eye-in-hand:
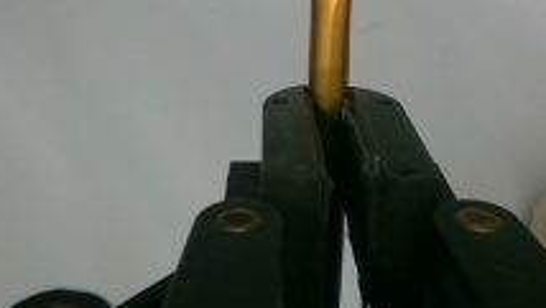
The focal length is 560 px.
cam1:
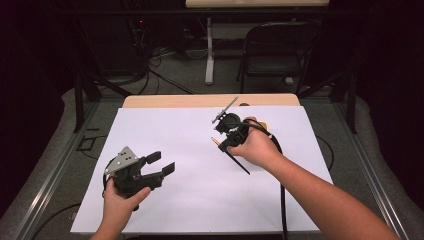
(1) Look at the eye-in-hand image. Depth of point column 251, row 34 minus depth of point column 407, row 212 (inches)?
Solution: ~7.3 inches
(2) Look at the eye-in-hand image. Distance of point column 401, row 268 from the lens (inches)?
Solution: ~3.0 inches
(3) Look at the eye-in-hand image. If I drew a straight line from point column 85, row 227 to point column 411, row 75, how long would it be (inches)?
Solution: ~6.5 inches
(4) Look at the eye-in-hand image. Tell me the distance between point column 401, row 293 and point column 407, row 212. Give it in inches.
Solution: ~0.5 inches
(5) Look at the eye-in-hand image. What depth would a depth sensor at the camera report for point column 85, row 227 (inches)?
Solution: ~10.2 inches
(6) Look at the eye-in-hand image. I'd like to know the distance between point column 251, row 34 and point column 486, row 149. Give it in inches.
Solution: ~4.7 inches
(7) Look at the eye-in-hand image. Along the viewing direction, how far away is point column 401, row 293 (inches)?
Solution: ~3.1 inches
